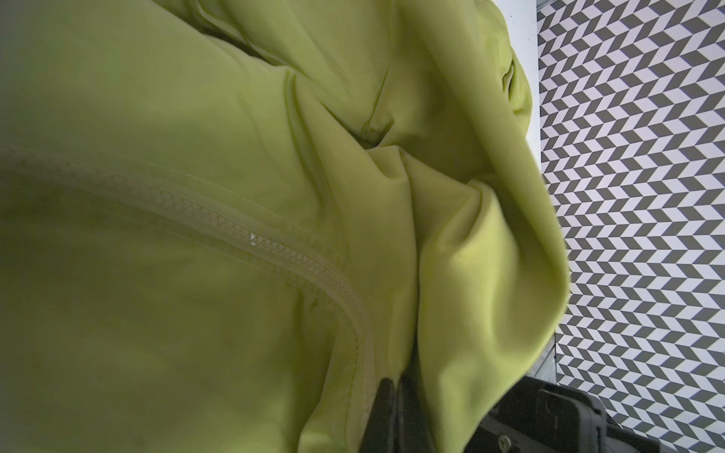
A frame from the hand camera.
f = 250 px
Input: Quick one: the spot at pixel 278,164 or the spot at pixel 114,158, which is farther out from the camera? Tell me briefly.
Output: Farther: the spot at pixel 278,164
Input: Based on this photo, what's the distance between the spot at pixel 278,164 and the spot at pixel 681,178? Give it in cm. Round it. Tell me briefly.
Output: Around 67cm.
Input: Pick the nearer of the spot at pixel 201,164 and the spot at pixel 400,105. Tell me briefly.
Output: Closer: the spot at pixel 201,164
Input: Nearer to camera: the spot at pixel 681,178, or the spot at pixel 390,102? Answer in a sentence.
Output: Pretty sure it's the spot at pixel 390,102.
